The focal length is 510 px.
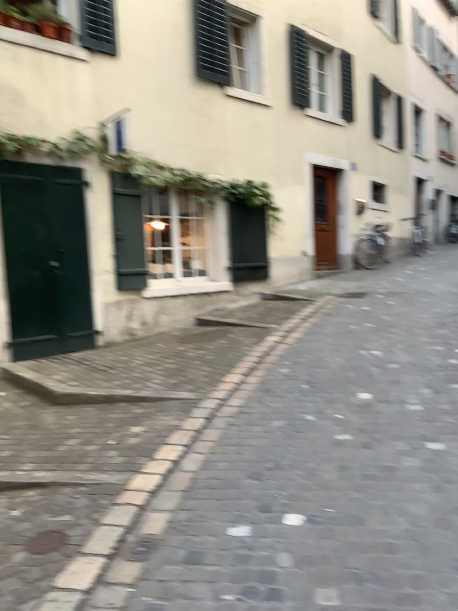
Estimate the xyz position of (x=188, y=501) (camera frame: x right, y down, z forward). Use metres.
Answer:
(-0.22, 1.07, 2.77)

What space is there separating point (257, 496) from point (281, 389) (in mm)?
1644

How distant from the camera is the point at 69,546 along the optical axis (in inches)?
94.4

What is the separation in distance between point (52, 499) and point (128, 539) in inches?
25.0

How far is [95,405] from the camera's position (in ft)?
14.2

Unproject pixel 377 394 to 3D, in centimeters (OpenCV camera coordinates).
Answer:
(114, 70, 398)

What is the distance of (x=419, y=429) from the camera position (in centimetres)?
330

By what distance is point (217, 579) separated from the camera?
215 centimetres

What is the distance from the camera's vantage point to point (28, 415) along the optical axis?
4.27 metres

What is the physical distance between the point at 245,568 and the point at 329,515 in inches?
20.7

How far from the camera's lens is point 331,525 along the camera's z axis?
243 centimetres

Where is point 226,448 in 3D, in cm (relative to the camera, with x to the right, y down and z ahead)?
(-2, 95, 336)

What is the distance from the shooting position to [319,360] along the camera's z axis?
16.4 feet

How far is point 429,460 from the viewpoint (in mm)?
2912

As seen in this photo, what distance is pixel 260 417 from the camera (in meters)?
3.80

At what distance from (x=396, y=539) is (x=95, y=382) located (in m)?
3.25

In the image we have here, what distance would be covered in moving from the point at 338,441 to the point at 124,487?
1356 millimetres
